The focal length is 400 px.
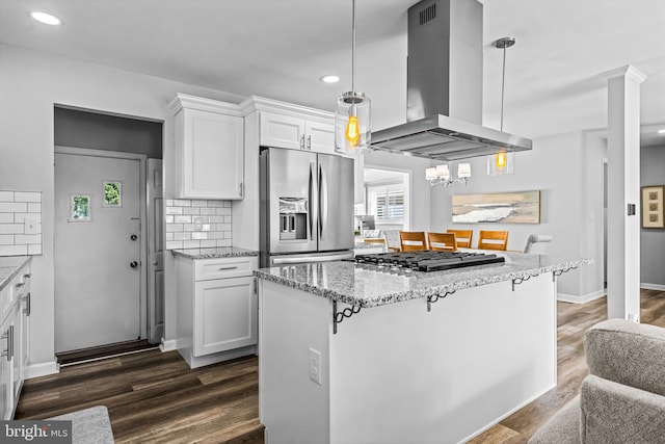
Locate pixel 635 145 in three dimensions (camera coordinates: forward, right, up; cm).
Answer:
(355, 271, 69)

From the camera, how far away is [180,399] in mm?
2641

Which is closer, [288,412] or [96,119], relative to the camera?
[288,412]

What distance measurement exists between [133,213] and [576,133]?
5.82m

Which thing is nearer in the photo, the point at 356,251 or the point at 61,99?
the point at 61,99

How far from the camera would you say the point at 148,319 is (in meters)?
4.02

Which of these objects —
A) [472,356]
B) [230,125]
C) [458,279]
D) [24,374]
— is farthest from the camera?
[230,125]

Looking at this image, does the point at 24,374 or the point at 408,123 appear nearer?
the point at 408,123

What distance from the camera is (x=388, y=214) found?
10195mm

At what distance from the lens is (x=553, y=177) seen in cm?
589

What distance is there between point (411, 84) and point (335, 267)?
1274 mm

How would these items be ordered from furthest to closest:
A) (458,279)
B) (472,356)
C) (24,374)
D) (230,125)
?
(230,125) → (24,374) → (472,356) → (458,279)

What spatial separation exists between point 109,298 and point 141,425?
195 centimetres

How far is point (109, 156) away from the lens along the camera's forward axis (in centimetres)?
388

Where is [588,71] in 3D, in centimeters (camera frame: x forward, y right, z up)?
(347, 224, 132)

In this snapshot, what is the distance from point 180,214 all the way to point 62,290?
4.20ft

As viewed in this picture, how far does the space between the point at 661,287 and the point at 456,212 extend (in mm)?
3427

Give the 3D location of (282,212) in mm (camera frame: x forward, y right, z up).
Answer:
(3537, -449, 83)

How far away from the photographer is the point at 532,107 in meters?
4.57

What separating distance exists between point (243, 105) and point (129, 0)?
135 centimetres

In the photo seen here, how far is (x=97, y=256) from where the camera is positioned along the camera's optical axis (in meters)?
3.82

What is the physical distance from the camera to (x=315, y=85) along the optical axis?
152 inches

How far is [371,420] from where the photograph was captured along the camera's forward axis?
172 cm
